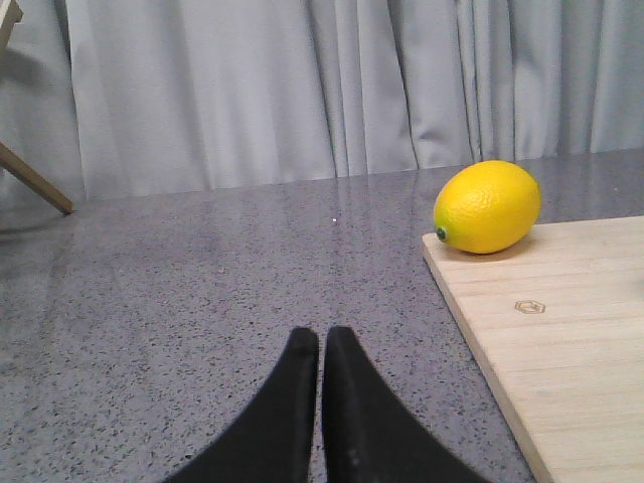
required jaw opening for the lemon at (486, 208) (cm) = 7.5
3D distance between the lemon at (486, 208) and the wooden leg at (12, 163) (cm) = 53.1
